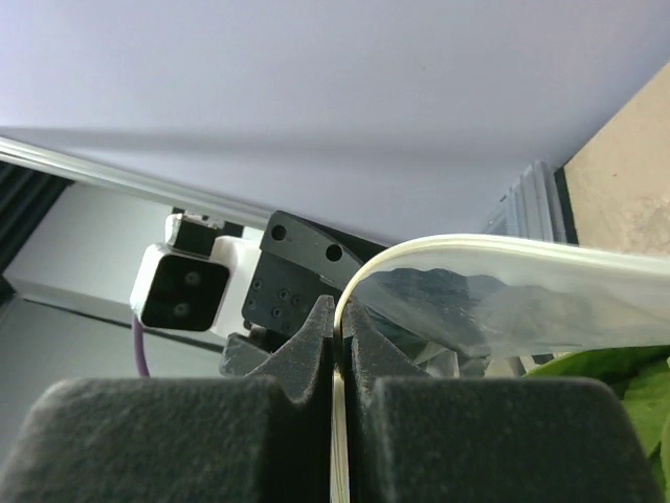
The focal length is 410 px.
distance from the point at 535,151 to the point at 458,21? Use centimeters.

23 cm

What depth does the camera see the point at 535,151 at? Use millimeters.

587 mm

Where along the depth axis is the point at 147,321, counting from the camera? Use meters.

0.21 m

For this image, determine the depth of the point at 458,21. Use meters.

0.46 m

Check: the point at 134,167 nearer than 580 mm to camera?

no

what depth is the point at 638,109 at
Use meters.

0.44 m

